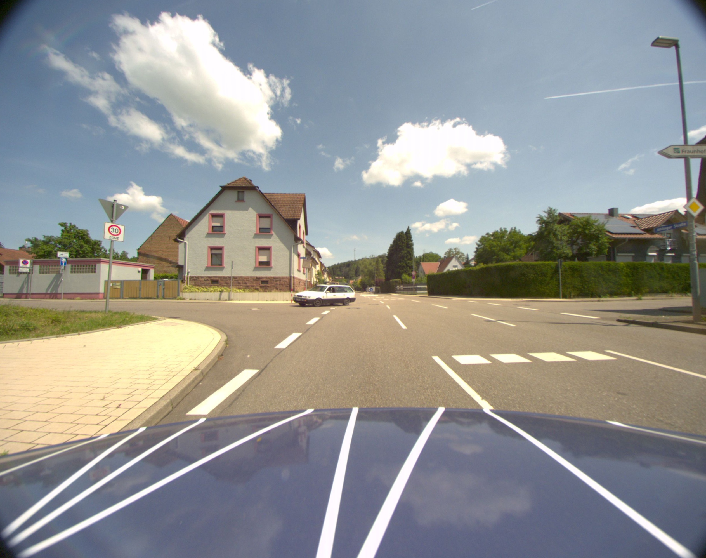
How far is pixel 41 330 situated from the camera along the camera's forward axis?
6731 millimetres

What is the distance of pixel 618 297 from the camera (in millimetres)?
20715

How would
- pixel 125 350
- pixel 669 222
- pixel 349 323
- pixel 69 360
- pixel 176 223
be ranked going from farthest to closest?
pixel 176 223 → pixel 669 222 → pixel 349 323 → pixel 125 350 → pixel 69 360

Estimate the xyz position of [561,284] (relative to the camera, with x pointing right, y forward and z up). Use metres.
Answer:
(16.72, 20.19, -0.48)

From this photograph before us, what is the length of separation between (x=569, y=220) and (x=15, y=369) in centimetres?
3782

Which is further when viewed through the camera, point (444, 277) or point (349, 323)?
point (444, 277)

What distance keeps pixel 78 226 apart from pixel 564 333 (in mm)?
56817

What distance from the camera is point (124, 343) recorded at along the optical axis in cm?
634

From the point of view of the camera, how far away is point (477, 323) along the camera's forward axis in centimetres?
996

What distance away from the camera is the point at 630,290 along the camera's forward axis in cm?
2075

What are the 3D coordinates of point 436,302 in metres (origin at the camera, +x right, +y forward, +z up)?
(7.46, 22.65, -2.11)

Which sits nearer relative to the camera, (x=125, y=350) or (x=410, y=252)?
(x=125, y=350)

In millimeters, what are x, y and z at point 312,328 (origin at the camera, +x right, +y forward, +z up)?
(-1424, 8900, -1718)

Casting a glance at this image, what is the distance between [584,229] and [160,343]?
30023mm

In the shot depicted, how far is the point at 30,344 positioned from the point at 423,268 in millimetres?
71543

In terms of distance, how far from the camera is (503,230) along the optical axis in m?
66.0

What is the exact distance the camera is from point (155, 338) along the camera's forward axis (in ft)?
22.8

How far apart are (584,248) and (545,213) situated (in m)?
4.31

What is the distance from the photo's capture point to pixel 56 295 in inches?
828

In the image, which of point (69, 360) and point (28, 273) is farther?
point (28, 273)

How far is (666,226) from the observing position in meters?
24.2

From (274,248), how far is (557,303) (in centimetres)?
2297

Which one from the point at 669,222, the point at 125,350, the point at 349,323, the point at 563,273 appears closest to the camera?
the point at 125,350
